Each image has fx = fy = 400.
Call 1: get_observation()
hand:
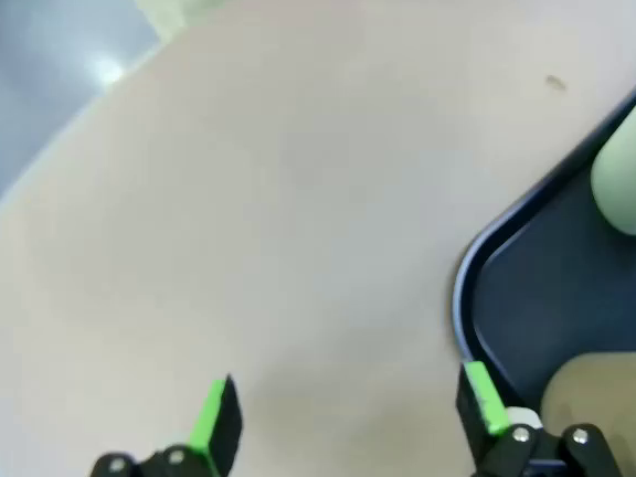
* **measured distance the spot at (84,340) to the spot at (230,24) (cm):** 28
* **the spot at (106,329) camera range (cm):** 27
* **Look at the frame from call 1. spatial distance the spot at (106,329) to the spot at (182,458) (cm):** 22
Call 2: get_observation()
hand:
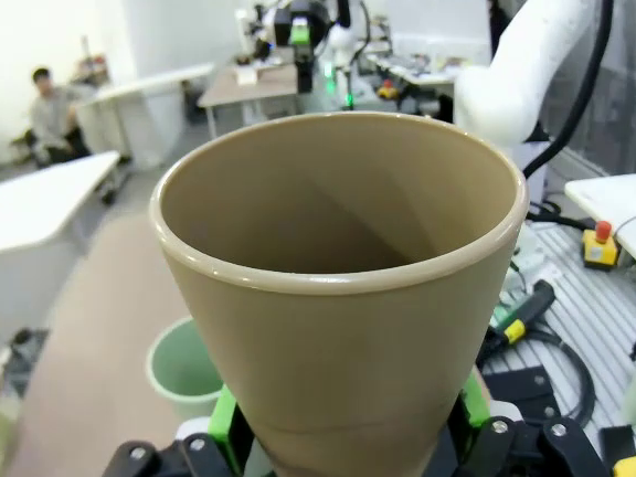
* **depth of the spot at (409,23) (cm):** 197
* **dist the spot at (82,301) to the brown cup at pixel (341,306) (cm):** 68
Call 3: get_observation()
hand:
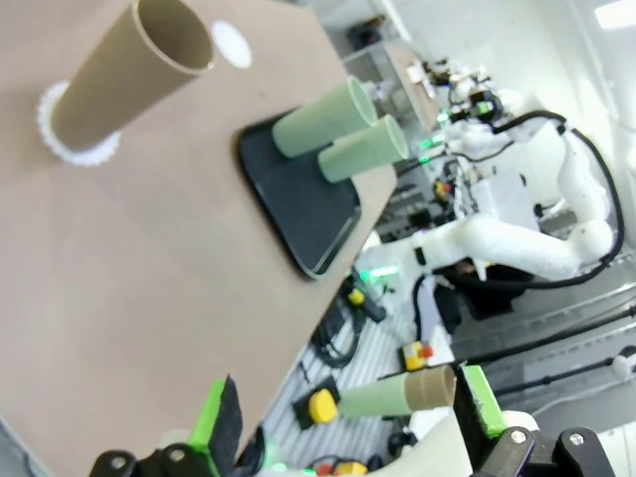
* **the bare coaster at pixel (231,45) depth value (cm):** 64
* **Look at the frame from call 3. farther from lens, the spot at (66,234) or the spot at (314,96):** spot at (314,96)
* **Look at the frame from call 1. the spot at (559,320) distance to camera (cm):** 21
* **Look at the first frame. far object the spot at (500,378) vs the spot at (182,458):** spot at (500,378)
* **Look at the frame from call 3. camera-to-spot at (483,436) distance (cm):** 10
